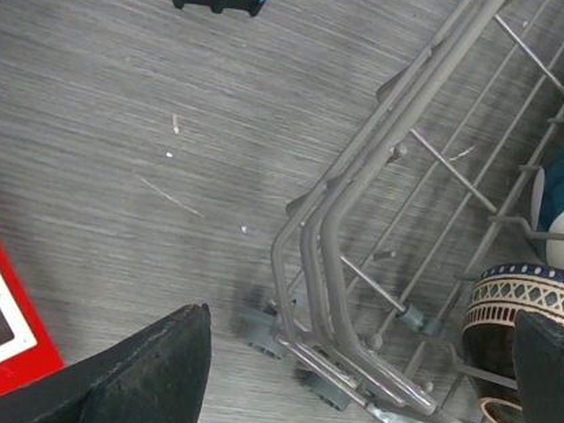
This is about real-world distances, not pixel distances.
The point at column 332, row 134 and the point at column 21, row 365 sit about 8.1 inches from each other.
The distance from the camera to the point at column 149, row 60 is 13.2 inches.
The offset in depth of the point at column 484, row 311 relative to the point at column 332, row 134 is -3.3 inches.
